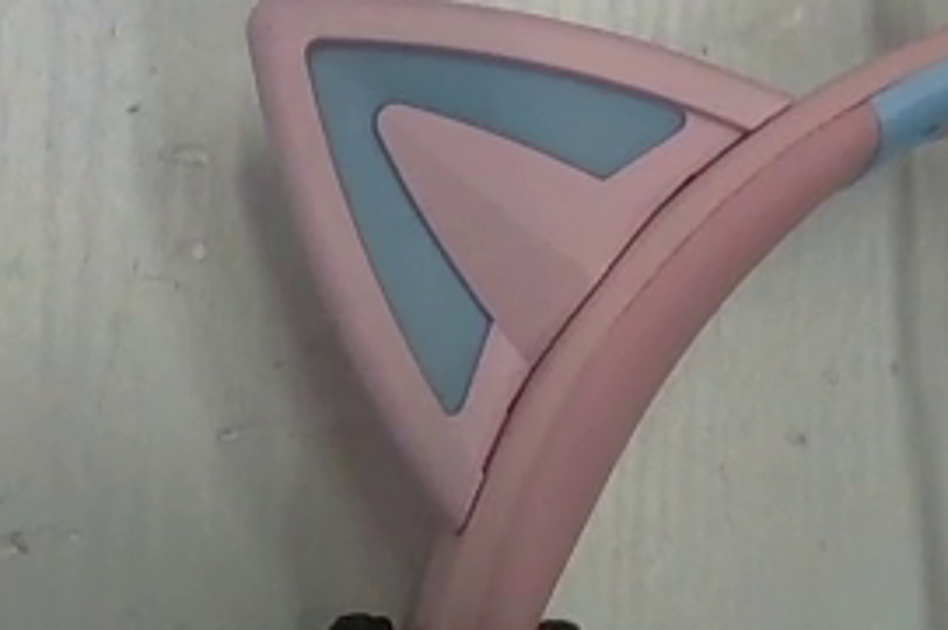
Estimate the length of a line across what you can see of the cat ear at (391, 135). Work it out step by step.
Physical span: about 4.1 cm
Edge pixels: (249, 25), (590, 288)
Span in the image = sqrt((590 - 249)^2 + (288 - 25)^2) = 431 px
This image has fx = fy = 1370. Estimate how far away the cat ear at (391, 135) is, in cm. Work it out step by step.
Depth = focal length * physical span / span in the image = 1370 * 4.1 / 431 = 13.0 cm
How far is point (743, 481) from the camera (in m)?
0.156
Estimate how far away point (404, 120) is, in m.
0.130
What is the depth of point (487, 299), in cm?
13.0
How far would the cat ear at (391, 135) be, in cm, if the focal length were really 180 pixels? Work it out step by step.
Depth = focal length * physical span / span in the image = 180 * 4.1 / 431 = 1.7 cm
